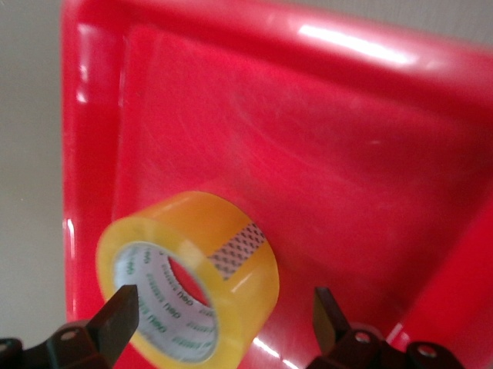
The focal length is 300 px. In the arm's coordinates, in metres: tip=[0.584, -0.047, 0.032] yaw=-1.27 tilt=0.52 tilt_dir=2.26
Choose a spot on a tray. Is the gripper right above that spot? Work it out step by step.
Tray: pixel (347, 153)
Going straight down, the gripper lands at: (228, 294)
Gap right in the image ≈ 0.051 m
Gap up in the image ≈ 0.077 m
Image right, in the arm's axes = (cos(yaw), sin(yaw)) = (cos(-1.27), sin(-1.27)) = (0.296, -0.955)
Image up, in the arm's axes = (-sin(yaw), cos(yaw)) = (0.955, 0.296)
Move = gap right * image right + gap up * image up = 0.051 * (0.296, -0.955) + 0.077 * (0.955, 0.296) = (0.089, -0.026) m
Target = tip + move = (0.584, -0.047) + (0.089, -0.026) = (0.673, -0.073) m
Length of the move = sqrt(0.089^2 + (-0.026)^2) = 0.093 m
Lined up (within 0.02 m)? 0.093 >= 0.02, so no
